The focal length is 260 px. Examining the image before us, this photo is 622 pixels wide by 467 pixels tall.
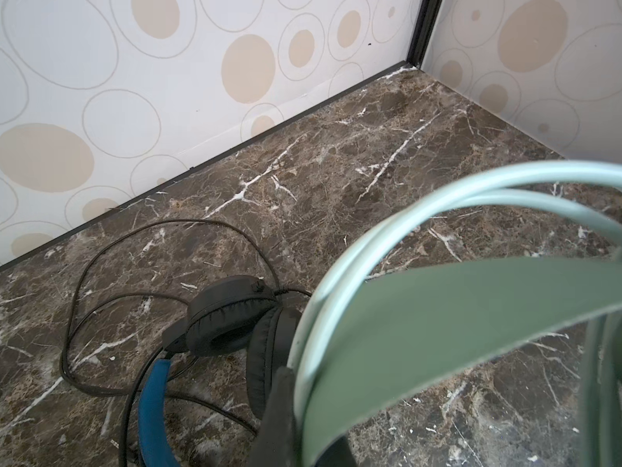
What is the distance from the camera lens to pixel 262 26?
0.421m

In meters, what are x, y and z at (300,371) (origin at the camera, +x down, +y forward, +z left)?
(0.037, 0.074, 0.003)

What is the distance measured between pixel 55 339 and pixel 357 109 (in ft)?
2.009

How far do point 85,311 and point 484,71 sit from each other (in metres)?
0.831

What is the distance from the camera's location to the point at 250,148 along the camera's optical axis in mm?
497

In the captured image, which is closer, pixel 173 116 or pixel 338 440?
pixel 338 440

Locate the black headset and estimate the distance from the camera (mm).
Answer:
[228, 323], 249 mm

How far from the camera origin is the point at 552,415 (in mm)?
292

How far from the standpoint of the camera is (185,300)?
13.88 inches

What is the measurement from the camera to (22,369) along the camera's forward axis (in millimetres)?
314

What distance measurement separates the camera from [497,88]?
568 millimetres

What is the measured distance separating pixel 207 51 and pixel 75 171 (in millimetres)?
270

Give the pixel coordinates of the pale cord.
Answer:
(385, 237)

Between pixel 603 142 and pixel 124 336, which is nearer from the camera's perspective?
pixel 124 336

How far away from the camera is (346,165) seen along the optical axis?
47.1cm

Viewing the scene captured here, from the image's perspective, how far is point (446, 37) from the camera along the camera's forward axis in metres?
0.599

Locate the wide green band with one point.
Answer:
[454,323]

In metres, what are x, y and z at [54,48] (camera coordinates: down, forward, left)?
(-0.205, 0.296, 0.305)

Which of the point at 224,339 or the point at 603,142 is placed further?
the point at 603,142

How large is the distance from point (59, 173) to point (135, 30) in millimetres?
229
